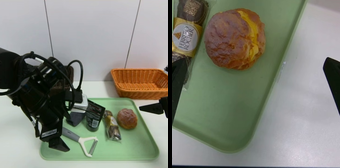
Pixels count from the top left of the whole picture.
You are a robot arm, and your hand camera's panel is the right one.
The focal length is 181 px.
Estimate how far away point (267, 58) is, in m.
0.24
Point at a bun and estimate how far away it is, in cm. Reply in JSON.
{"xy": [232, 39], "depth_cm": 19.2}
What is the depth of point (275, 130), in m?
0.24
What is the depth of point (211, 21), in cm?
20.5
